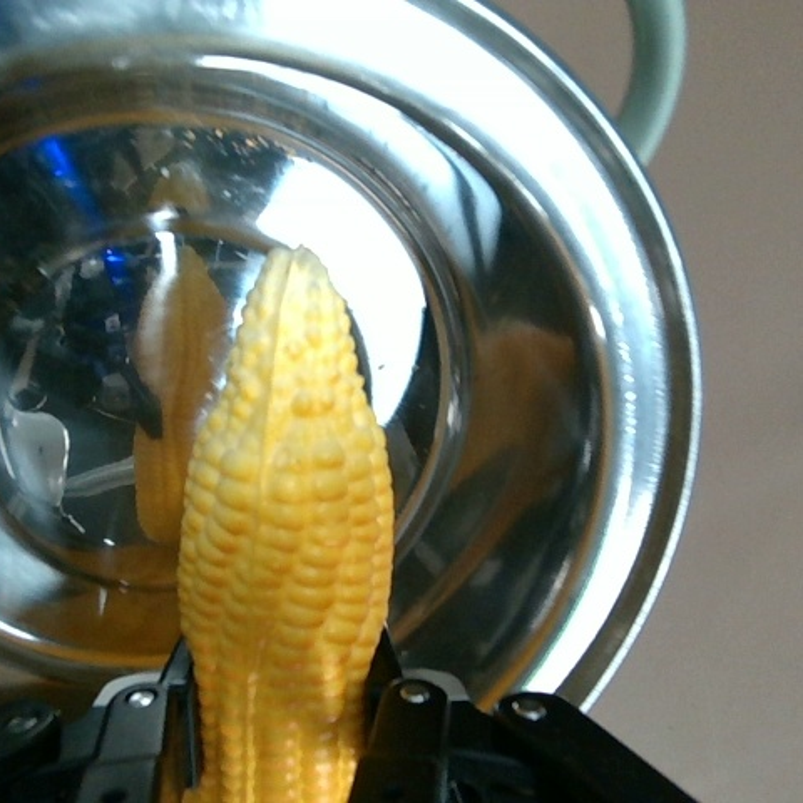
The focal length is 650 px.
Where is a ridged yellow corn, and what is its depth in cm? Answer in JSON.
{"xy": [286, 554], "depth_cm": 11.7}
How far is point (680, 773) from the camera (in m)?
0.484
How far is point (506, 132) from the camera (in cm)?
13.2
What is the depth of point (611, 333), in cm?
14.9
